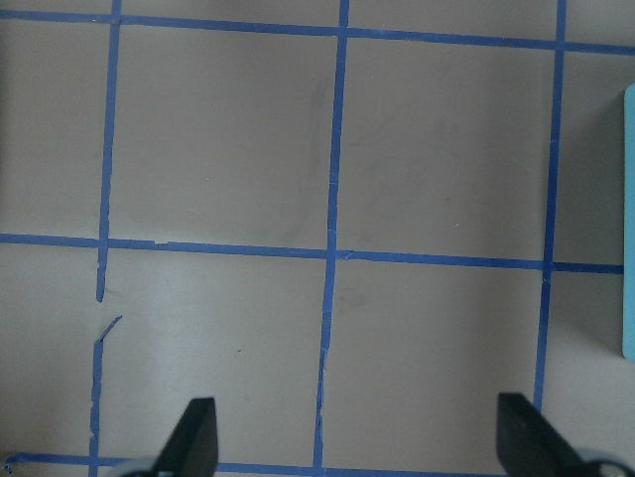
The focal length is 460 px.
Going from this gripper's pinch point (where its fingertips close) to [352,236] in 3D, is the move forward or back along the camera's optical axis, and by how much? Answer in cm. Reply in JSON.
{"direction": "forward", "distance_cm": 34.1}

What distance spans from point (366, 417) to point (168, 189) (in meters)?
0.331

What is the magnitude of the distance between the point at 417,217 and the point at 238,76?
9.70 inches

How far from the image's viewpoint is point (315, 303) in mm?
502

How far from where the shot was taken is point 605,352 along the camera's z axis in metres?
0.507

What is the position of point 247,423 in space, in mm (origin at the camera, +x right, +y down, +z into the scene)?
(-84, 207, 504)

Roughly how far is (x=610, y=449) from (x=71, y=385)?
602 millimetres

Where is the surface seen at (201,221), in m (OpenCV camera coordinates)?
(-0.132, -0.016, 0.498)

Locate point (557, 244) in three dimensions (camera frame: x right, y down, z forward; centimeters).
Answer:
(25.7, 1.0, 50.3)

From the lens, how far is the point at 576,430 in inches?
20.02

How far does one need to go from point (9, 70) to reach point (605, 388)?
2.425ft

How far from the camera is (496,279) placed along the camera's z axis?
0.503 m

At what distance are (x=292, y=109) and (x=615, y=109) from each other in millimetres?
354

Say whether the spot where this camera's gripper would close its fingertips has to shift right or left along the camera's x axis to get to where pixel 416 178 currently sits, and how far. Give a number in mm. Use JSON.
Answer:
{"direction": "right", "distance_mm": 90}

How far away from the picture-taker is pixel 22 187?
1.620 feet

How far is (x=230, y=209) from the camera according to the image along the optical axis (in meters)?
0.498

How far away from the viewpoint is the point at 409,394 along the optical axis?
0.505 metres

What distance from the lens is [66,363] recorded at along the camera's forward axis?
0.500 metres

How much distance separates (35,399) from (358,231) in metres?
0.400

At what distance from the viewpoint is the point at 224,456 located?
19.87 inches

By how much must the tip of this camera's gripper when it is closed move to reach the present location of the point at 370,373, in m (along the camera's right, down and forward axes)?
(0.041, 0.091, 0.345)

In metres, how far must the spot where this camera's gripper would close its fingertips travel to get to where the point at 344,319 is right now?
0.345
